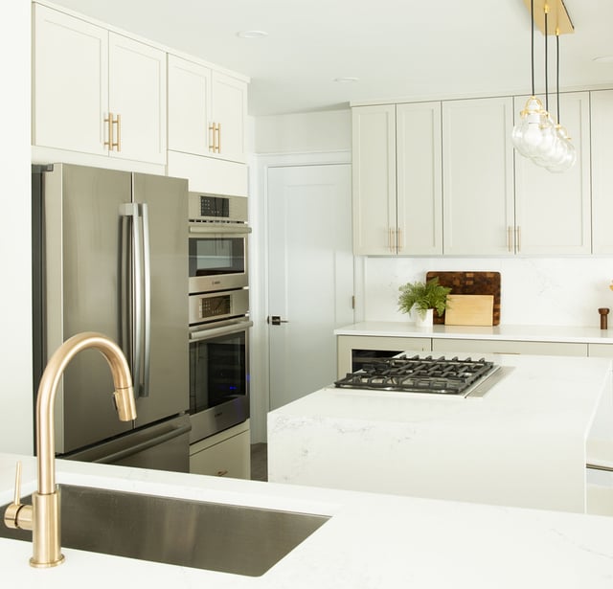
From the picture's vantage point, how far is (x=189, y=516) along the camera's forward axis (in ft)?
5.00

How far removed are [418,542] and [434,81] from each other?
3.79m

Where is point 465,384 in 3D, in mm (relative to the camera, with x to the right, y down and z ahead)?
(527, 299, 2617)

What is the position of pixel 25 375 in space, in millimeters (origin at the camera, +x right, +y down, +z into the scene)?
(-822, 238, 2303)

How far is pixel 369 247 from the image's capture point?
520 cm

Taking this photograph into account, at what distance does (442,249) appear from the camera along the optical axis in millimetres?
5023

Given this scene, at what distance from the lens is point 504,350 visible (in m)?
4.61

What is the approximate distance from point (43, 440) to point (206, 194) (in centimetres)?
305

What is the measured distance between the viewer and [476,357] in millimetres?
3523

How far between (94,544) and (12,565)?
40 centimetres

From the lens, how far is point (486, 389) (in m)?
2.64

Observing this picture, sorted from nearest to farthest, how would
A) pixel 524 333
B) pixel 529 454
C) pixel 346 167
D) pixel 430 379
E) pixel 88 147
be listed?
pixel 529 454 → pixel 430 379 → pixel 88 147 → pixel 524 333 → pixel 346 167

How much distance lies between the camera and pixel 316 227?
5.65 m

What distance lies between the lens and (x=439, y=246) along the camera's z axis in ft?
16.5

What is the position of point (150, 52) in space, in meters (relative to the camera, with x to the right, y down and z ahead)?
(-0.74, -1.15, 3.72)

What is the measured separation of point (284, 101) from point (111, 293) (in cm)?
241

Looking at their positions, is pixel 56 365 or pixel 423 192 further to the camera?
pixel 423 192

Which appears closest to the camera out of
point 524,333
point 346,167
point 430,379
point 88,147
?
point 430,379

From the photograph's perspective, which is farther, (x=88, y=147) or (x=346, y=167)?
(x=346, y=167)

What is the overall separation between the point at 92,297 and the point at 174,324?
1.97ft

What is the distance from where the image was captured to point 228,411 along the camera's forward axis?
426 centimetres

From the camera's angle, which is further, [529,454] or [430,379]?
[430,379]

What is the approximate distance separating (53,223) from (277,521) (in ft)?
6.17
